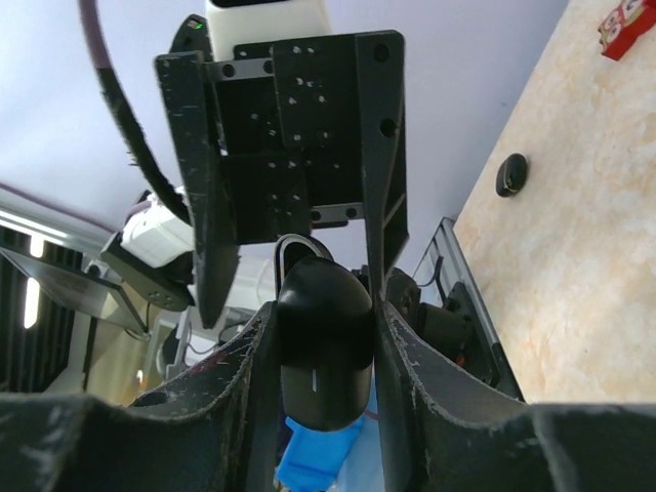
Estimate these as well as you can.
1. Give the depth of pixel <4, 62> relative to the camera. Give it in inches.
29.3 in.
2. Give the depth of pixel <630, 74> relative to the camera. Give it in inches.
15.6 in.
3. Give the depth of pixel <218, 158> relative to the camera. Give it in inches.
8.3 in.
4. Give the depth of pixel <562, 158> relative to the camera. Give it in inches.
18.3 in.
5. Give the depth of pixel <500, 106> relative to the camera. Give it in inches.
27.4 in.
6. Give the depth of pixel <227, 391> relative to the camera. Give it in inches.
3.0 in.
